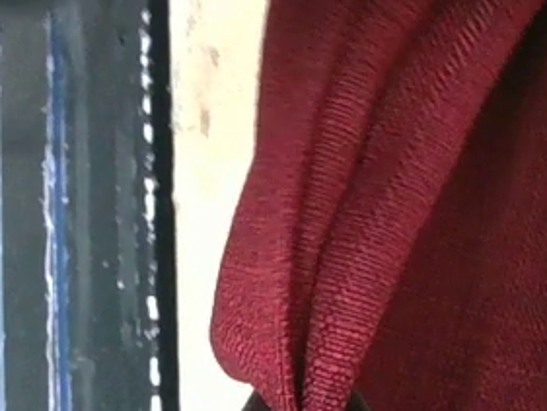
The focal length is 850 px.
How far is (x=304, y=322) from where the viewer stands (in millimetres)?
114

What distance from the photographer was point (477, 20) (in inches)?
5.02

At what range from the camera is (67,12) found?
0.330 metres

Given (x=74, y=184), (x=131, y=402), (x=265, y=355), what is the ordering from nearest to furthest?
1. (x=265, y=355)
2. (x=131, y=402)
3. (x=74, y=184)

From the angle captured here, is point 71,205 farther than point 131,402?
Yes

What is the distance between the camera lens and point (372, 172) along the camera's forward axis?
11.7cm

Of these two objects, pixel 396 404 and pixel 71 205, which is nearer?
pixel 396 404

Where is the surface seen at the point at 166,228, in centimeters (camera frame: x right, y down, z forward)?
(-3.4, 0.8, 27.7)

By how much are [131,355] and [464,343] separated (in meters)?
0.164

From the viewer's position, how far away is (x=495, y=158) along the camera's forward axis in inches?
5.64

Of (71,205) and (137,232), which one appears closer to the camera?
(137,232)

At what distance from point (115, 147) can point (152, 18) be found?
4.5 cm

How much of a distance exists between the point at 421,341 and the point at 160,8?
180 mm

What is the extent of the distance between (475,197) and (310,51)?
42 mm

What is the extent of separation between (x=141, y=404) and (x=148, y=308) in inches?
1.27

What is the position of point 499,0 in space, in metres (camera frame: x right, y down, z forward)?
(0.034, -0.030, 0.129)

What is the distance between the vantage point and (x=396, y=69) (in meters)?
0.123

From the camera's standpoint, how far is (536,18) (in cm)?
14.1

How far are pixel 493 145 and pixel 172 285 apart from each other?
151 mm

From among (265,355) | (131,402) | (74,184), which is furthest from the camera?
(74,184)

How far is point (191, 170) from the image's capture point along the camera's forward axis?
0.878 ft

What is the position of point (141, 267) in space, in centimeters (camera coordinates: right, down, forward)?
(-4.3, 2.1, 28.2)

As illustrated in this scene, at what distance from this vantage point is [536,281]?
14.2 centimetres
